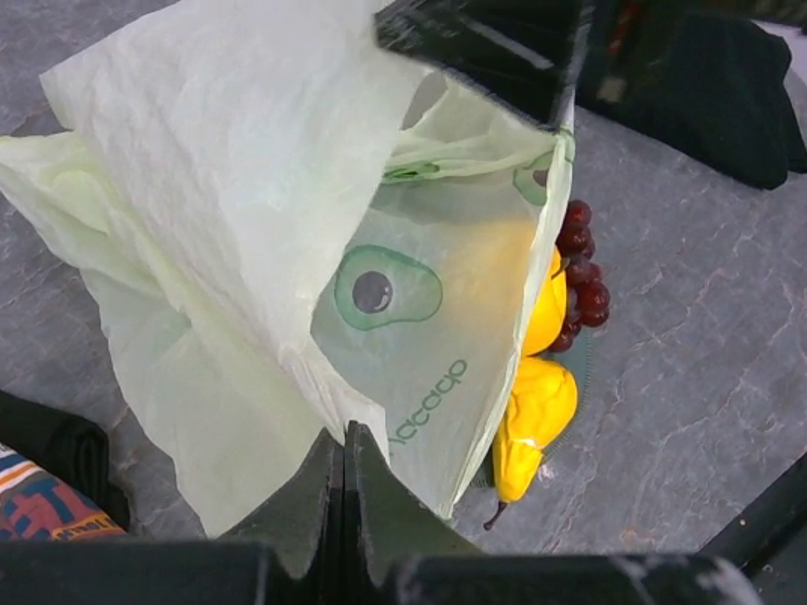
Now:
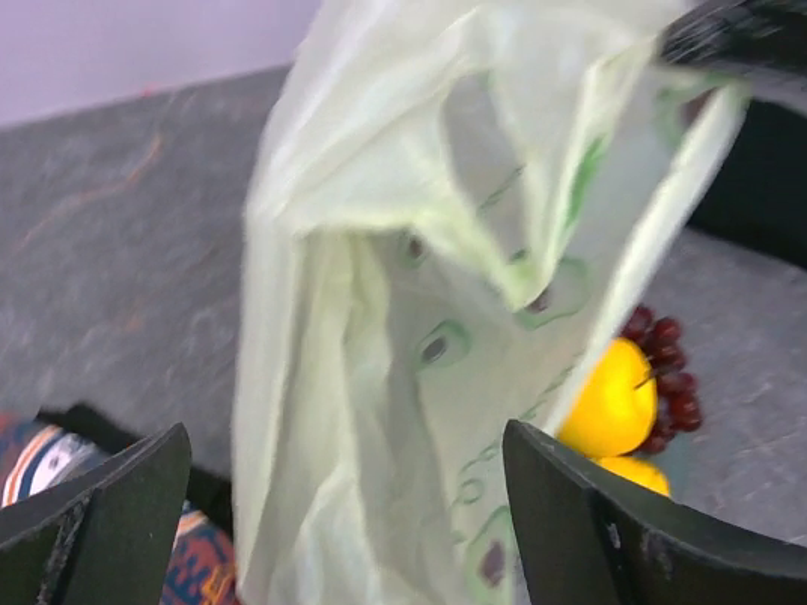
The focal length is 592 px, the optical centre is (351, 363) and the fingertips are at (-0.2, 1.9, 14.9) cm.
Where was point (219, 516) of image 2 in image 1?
[57, 463]
